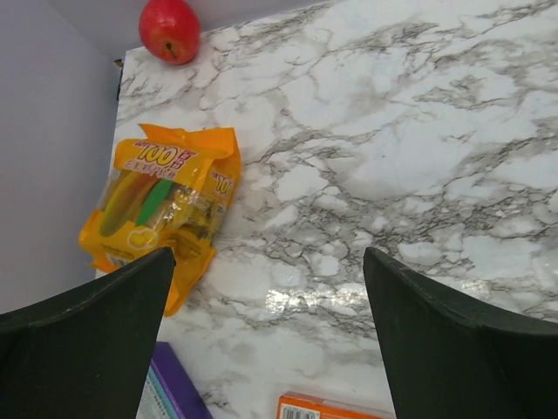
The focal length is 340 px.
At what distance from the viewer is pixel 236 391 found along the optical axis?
343 mm

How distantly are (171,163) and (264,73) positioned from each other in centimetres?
18.5

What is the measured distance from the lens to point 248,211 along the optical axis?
394 millimetres

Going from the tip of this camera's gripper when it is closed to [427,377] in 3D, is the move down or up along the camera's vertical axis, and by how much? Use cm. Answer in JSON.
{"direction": "down", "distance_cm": 2.3}

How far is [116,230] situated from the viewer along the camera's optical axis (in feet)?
1.12

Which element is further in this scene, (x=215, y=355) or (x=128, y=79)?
(x=128, y=79)

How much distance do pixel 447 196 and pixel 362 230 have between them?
0.09 m

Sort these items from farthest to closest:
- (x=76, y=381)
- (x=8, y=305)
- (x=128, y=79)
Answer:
1. (x=128, y=79)
2. (x=8, y=305)
3. (x=76, y=381)

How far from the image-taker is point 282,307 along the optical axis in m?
0.35

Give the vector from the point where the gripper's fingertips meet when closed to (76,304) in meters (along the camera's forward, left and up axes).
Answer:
(-0.062, 0.047, -0.005)

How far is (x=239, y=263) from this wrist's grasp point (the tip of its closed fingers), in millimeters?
237

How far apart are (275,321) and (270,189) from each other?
14.5 cm

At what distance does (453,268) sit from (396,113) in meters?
0.18

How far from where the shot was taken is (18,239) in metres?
0.37

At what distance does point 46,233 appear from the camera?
0.41 metres

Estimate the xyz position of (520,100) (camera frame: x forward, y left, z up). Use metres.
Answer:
(0.347, -0.245, 0.116)

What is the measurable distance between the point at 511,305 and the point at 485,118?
18.8cm

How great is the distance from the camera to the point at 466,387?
0.07m

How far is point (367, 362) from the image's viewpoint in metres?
0.32

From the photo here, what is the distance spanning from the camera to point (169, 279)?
149 mm

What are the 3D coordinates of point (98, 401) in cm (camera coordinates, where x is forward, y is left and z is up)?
(9.2, 5.0, -5.1)

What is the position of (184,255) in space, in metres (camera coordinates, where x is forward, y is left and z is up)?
(0.361, 0.103, -0.044)

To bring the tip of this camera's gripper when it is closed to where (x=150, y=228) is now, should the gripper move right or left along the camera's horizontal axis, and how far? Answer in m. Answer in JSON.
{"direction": "left", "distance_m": 0.119}

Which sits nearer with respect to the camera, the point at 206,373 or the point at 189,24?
the point at 206,373

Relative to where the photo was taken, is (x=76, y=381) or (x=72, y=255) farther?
(x=72, y=255)

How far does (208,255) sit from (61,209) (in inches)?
8.24

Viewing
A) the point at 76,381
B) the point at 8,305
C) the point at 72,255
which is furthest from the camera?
the point at 72,255
